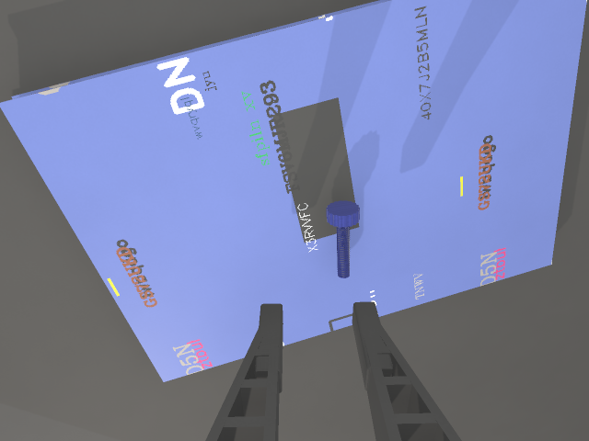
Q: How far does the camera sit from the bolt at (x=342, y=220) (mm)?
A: ~170 mm
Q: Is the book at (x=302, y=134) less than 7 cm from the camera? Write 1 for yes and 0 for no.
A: 0
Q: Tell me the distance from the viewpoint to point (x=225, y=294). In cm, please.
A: ~19.4 cm
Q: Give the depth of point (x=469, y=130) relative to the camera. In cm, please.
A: ~17.6 cm
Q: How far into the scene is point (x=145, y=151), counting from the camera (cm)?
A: ~15.5 cm
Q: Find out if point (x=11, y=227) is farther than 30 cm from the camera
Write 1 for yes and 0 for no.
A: 0
